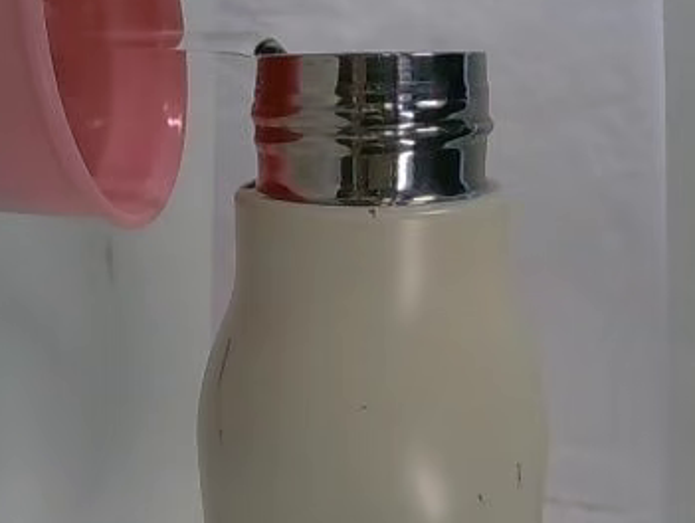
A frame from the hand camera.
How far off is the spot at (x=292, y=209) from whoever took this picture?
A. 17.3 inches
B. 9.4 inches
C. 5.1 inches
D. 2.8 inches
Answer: C
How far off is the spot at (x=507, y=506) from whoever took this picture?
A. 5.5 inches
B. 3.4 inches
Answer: A
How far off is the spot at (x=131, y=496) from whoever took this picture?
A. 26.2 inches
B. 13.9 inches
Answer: B
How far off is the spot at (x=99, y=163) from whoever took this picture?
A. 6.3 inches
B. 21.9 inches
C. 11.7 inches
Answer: A
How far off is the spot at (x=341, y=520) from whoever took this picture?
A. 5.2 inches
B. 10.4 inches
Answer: A
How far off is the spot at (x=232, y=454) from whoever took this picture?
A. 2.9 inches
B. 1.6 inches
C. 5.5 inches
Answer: C
